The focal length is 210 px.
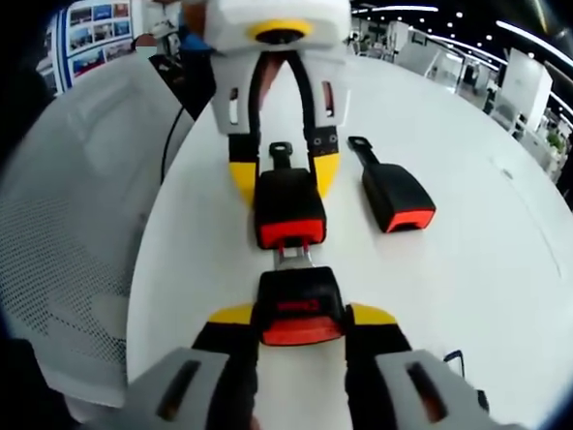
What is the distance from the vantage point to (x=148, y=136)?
0.24 meters

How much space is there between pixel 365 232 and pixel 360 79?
600 mm

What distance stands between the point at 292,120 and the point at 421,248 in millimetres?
257

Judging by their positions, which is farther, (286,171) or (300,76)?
(286,171)

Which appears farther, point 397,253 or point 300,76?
point 397,253

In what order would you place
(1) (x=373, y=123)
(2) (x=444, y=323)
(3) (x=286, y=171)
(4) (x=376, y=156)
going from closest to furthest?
(2) (x=444, y=323) < (3) (x=286, y=171) < (4) (x=376, y=156) < (1) (x=373, y=123)

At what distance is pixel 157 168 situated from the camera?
0.25 meters

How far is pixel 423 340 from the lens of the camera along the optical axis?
0.10 metres

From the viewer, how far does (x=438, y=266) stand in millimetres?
135

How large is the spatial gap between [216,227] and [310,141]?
106 mm

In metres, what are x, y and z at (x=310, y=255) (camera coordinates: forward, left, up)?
(0.148, -0.017, -0.030)

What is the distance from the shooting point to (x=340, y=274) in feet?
0.46

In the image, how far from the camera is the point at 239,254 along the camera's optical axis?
6.08 inches

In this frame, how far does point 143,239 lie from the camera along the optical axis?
164 millimetres

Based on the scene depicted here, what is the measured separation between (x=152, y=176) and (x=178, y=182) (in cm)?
7.5

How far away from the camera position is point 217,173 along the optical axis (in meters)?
0.22

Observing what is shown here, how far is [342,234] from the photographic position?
16.2cm

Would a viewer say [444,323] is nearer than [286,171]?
Yes

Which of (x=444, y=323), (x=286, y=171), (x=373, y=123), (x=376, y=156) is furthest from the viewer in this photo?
(x=373, y=123)

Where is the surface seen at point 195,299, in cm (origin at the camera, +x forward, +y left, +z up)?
(13.0, 6.8, -6.2)

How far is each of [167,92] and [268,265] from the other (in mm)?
362

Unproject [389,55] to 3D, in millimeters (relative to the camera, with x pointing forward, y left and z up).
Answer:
(3204, -2349, 3721)

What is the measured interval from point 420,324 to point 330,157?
0.15 m
